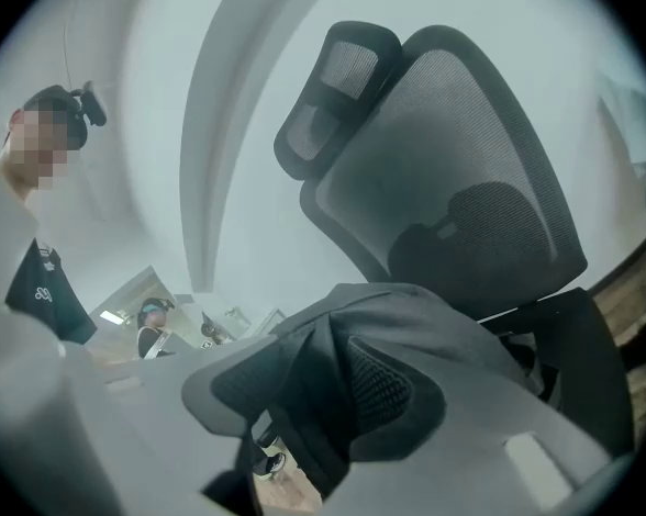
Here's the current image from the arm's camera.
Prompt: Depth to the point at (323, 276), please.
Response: 0.705 m.

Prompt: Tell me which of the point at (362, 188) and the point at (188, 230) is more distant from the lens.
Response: The point at (188, 230).

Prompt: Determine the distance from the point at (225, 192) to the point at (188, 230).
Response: 0.393 m.

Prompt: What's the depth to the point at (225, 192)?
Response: 0.698 m.

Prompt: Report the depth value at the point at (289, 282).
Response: 0.851 m.

